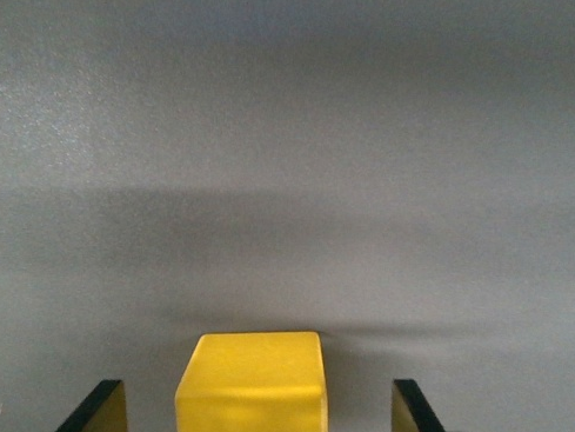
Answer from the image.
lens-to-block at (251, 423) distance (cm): 13.8
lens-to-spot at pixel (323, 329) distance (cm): 18.9
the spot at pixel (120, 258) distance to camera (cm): 18.4
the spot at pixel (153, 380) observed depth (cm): 19.1
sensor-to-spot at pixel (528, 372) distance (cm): 19.3
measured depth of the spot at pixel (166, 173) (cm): 17.9
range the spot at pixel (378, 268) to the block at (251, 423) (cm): 8.0
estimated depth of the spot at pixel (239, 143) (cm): 17.8
